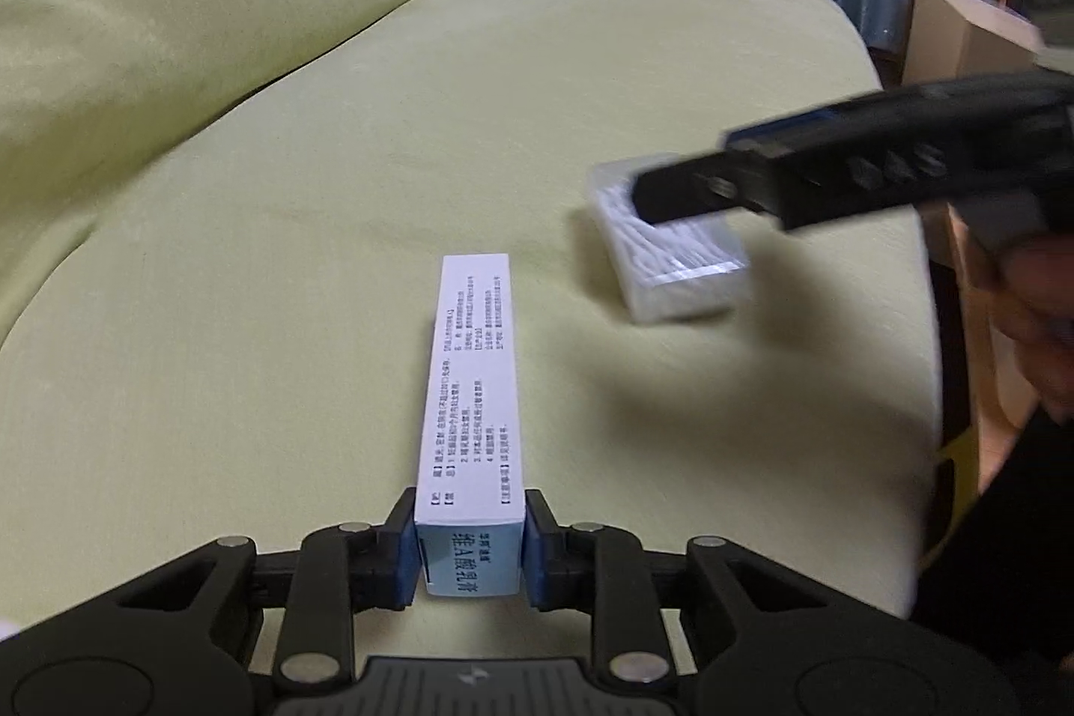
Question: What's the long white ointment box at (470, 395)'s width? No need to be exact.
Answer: Something like 1 inch.

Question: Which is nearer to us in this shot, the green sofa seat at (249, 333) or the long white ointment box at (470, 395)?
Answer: The long white ointment box, by the look of it.

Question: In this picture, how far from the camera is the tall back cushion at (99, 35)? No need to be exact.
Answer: Its depth is about 13 inches.

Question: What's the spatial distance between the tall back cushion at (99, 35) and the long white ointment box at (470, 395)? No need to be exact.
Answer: Straight line: 18 inches.

